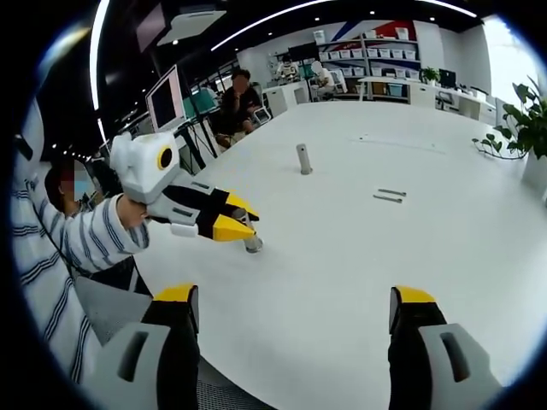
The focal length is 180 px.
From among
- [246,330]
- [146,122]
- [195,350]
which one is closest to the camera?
[195,350]

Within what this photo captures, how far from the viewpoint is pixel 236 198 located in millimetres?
225

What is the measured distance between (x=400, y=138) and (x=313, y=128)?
30.8 cm

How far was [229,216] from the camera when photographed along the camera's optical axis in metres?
0.223

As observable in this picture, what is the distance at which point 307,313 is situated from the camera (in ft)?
0.595

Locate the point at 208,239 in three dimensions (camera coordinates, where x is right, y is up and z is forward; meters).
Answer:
(-0.144, -0.056, 0.312)

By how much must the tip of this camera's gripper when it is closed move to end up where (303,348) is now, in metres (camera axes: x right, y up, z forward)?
(0.015, -0.086, 0.024)

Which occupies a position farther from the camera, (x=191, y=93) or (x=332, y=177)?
(x=191, y=93)

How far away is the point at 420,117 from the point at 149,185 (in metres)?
0.879

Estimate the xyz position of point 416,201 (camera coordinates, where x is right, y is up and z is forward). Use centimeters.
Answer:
(22.4, 1.4, 25.2)

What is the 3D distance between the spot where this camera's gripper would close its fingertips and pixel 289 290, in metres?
0.091

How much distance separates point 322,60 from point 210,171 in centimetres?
524.7

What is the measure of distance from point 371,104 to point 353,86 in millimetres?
4185

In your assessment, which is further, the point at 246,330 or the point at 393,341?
the point at 246,330

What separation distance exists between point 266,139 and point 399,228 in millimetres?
542

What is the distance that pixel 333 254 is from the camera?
23.0 cm

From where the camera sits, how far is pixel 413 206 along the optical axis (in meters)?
0.246

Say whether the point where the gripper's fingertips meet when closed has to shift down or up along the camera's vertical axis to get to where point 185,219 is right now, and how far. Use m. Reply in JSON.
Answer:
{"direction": "up", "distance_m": 0.050}

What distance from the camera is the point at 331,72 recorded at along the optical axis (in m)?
3.326

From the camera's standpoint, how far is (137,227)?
18.8 cm

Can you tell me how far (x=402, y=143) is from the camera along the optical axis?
40.1cm

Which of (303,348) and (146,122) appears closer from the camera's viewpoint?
(303,348)

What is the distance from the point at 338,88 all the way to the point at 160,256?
15.241 ft

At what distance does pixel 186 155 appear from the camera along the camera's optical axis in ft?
6.479

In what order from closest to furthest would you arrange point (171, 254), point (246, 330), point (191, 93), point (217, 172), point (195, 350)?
point (195, 350) → point (246, 330) → point (171, 254) → point (217, 172) → point (191, 93)

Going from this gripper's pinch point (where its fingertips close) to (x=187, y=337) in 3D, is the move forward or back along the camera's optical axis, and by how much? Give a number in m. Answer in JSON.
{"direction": "back", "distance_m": 0.066}

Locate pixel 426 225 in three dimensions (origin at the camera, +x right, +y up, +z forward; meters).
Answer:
(0.213, -0.024, 0.213)
